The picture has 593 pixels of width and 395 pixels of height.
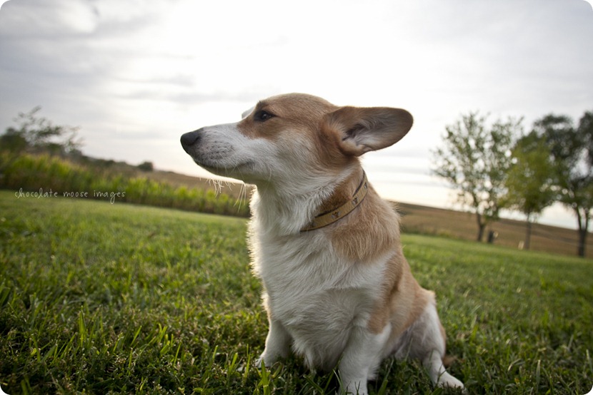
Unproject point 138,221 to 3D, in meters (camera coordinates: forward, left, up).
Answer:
(6.99, 3.07, -0.46)

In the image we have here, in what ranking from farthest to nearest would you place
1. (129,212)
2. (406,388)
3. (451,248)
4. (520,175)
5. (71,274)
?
(520,175) → (451,248) → (129,212) → (71,274) → (406,388)

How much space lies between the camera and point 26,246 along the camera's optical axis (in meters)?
4.31

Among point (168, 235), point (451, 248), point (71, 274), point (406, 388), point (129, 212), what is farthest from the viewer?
point (451, 248)

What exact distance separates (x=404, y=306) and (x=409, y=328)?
342 mm

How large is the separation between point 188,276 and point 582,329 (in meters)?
4.17

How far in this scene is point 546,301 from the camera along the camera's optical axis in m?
5.02

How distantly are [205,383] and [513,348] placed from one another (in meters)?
2.57

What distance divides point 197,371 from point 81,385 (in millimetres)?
555

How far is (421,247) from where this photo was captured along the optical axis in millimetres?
9461

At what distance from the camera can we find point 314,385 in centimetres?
201

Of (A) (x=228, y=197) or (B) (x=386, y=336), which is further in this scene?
(A) (x=228, y=197)

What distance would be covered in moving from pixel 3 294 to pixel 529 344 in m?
4.21

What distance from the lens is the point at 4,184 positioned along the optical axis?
376 inches

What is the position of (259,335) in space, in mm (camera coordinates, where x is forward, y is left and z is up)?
(2654, 271, -1020)

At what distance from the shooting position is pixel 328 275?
2.04 metres

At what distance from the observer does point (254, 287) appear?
371 centimetres

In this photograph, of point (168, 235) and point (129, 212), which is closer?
point (168, 235)

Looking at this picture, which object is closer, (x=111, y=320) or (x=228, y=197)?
(x=111, y=320)

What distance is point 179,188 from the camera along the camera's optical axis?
1239cm

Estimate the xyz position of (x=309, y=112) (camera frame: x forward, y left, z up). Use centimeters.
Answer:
(230, -8, 55)

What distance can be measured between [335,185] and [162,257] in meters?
3.03

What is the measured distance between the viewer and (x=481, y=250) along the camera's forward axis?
11805 millimetres
